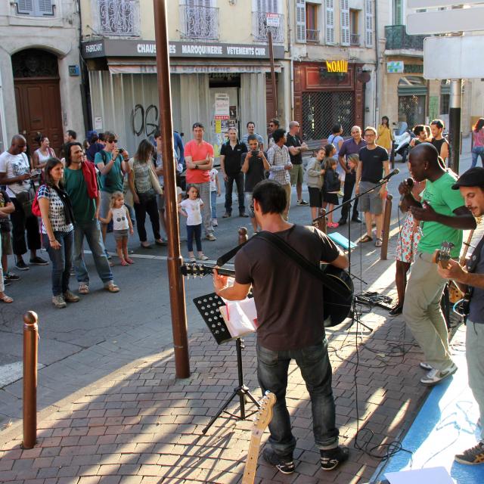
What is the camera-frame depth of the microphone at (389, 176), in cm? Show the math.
Edges: (378, 183), (398, 169)
Physical span across the view ≈ 25.1 cm
Apparent span = √((398 - 378)² + (183 - 169)²) = 24 px
Focal length ≈ 650 px
Distance = focal length × physical span / apparent span = 650 × 25.1 / 24 = 679.8 cm
